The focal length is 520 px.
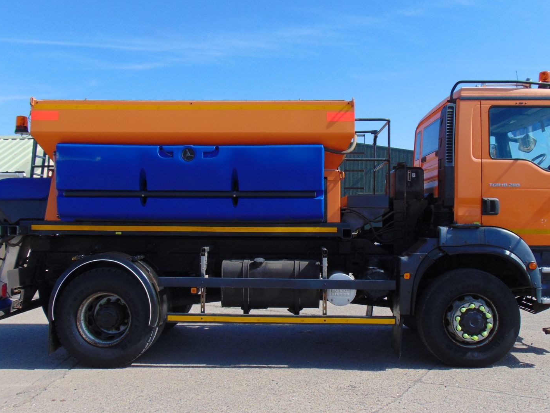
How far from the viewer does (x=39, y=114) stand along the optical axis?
5.66 metres

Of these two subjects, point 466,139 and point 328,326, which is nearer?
point 466,139

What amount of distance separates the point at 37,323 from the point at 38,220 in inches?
110

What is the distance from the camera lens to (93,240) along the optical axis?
6.13 metres

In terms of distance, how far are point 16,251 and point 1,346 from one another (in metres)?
1.43

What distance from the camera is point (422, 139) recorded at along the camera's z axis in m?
6.95

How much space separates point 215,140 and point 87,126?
1380mm

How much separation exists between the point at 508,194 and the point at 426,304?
1477 millimetres

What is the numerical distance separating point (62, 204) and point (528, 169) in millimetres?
5065

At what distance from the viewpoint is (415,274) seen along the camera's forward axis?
549 cm

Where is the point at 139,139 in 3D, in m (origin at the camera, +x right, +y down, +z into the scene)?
(-1.47, -0.72, 5.71)

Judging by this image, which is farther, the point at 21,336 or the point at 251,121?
the point at 21,336

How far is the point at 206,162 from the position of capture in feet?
18.4

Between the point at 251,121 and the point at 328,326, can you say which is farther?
the point at 328,326

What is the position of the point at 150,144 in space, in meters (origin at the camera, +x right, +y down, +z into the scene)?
(-1.36, -0.67, 5.73)

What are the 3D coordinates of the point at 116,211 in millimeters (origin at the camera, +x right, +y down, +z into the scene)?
(-1736, 58, 5738)

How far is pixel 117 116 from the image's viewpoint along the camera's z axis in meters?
5.65

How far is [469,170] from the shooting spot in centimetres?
558

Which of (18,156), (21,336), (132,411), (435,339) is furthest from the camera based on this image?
(18,156)

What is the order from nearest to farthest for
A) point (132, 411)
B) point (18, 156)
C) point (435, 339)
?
point (132, 411)
point (435, 339)
point (18, 156)

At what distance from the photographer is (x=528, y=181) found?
18.3 feet

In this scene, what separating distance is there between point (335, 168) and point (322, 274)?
1220 millimetres

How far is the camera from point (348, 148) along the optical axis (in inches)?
225
